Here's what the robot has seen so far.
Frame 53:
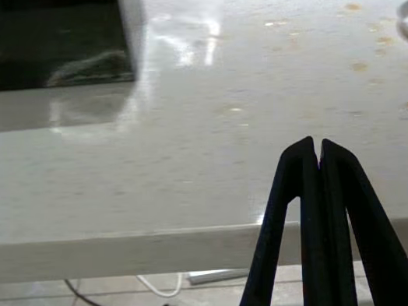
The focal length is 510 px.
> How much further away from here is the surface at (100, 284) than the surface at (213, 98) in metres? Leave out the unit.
0.902
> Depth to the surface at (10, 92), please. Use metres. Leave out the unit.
0.466
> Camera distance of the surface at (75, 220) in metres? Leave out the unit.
0.334
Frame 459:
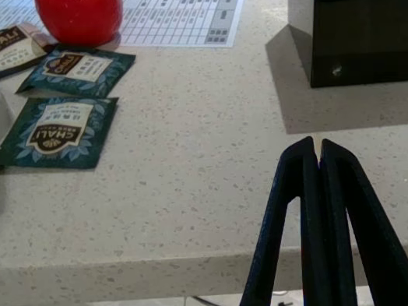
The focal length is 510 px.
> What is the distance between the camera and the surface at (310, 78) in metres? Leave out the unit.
0.426
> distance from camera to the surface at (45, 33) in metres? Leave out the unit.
0.533
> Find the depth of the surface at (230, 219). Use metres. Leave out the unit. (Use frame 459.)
0.322
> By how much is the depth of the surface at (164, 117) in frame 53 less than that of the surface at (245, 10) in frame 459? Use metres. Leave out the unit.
0.152
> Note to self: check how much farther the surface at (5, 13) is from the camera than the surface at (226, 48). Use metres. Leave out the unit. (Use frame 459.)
0.103
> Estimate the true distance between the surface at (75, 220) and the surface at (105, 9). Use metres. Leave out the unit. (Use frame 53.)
0.177
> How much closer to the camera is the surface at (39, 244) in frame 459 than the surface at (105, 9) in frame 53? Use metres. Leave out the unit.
0.093
